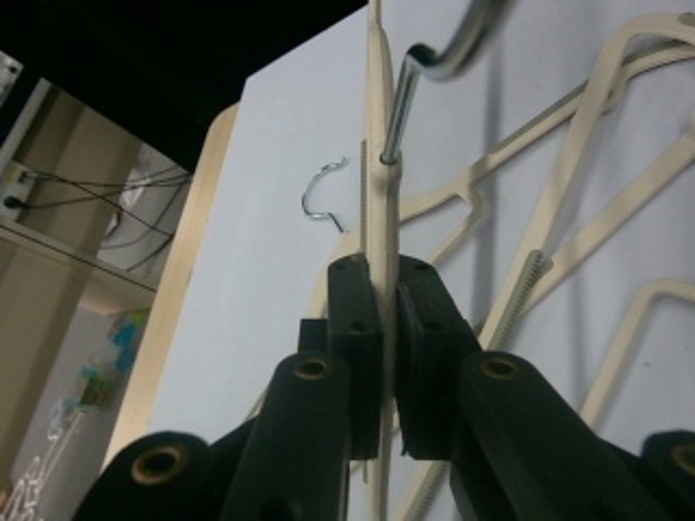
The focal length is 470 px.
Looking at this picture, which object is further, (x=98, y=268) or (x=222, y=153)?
(x=98, y=268)

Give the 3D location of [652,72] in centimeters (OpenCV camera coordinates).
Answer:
(15.4, -9.5, 24.0)

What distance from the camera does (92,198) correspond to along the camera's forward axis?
1.514 metres

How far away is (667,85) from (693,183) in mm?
57

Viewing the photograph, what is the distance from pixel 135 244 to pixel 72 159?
0.658 metres

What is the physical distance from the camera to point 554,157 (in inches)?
10.11

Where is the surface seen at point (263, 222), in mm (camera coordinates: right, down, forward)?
(-73, -33, 408)

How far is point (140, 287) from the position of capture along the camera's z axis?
1632 mm

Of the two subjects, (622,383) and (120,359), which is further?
(120,359)

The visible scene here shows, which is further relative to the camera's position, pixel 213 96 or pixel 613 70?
pixel 213 96

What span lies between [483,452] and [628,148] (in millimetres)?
219

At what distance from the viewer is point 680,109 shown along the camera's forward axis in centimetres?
22.4

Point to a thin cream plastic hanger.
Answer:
(376, 131)

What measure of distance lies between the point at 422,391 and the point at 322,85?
0.399 m

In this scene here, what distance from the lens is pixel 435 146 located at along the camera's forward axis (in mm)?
314

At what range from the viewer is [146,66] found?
1161 mm

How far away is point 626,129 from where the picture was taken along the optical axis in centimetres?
23.7

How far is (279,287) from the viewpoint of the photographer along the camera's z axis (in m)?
0.360
